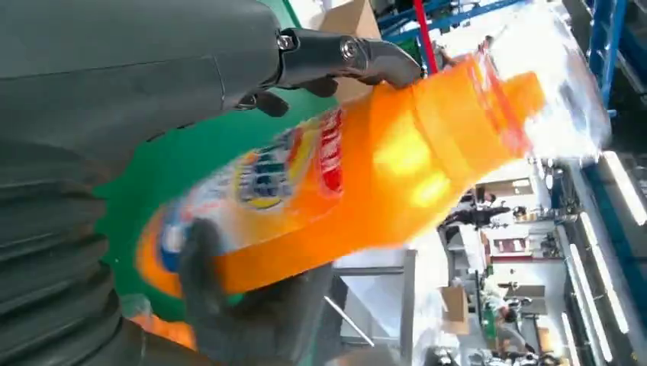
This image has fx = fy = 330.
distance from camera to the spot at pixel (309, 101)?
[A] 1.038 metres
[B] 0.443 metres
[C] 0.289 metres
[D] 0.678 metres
[D]
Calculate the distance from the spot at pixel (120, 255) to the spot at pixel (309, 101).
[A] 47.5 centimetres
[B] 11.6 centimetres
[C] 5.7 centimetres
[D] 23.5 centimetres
[A]
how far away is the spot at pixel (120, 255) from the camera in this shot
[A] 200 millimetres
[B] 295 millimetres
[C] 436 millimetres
[B]
